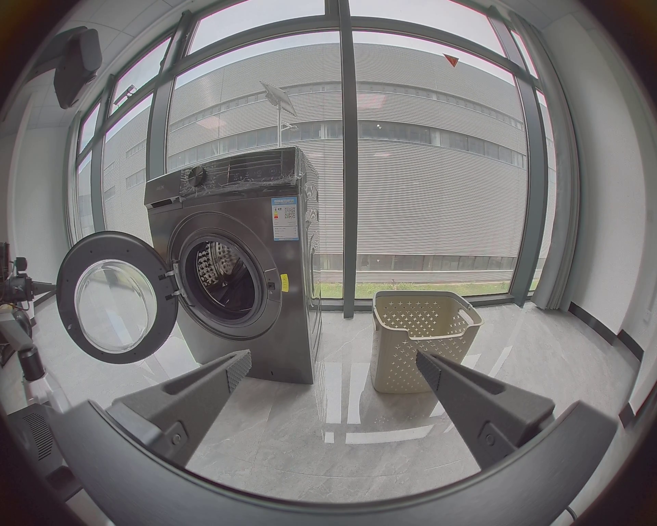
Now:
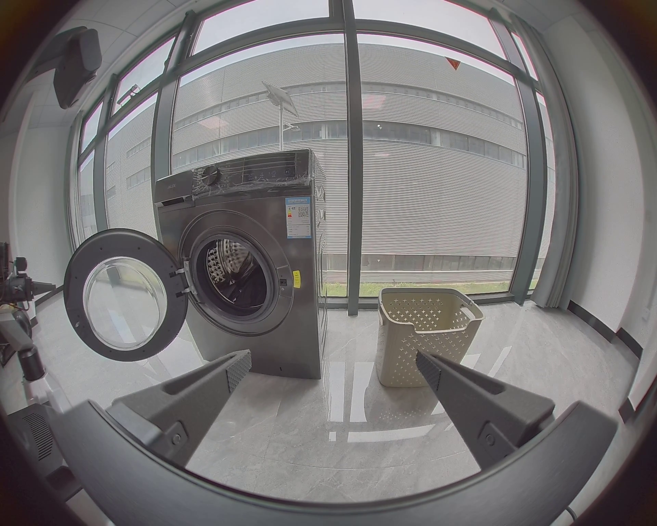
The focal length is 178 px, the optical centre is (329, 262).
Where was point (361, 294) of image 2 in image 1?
[358, 295]
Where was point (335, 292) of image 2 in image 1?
[332, 293]
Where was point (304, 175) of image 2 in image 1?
[289, 174]
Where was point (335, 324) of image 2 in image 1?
[330, 326]
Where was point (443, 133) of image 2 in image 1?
[443, 133]
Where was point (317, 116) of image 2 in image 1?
[316, 116]
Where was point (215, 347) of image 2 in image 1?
[209, 349]
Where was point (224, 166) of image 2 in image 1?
[210, 166]
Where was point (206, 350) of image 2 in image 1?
[200, 353]
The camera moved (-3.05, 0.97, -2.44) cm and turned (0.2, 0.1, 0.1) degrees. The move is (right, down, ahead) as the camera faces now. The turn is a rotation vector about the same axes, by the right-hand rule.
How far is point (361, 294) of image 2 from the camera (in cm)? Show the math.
In image 1: (358, 295)
Lens distortion: small
Without the rotation = (358, 295) rotated by (-0.2, -0.1, -0.1) degrees = (358, 296)
Shift in x = 358 - 361 = -3 px, too small to triangulate
Estimated depth ≈ 120.2 cm
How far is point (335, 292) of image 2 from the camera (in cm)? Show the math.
In image 1: (332, 293)
Lens distortion: small
Without the rotation = (332, 293) rotated by (-0.2, -0.1, -0.1) degrees = (332, 294)
Shift in x = 332 - 335 = -3 px, too small to triangulate
Estimated depth ≈ 123.6 cm
